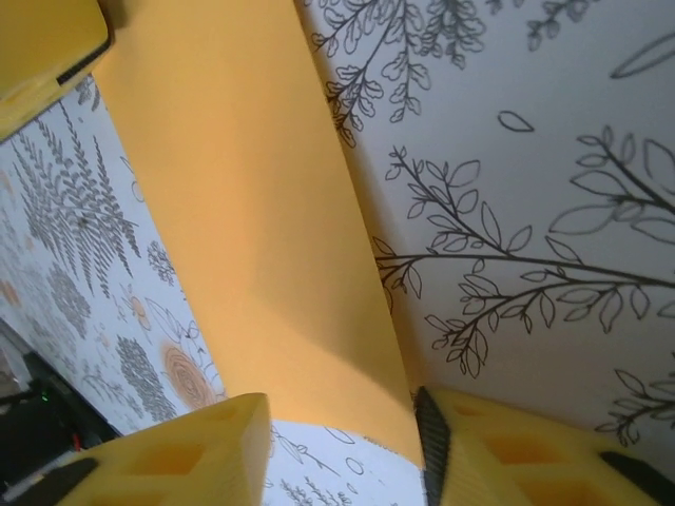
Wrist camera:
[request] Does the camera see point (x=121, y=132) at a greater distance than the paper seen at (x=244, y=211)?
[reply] yes
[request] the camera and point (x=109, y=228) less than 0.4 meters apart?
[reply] yes
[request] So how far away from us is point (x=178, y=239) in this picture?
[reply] 0.140 meters
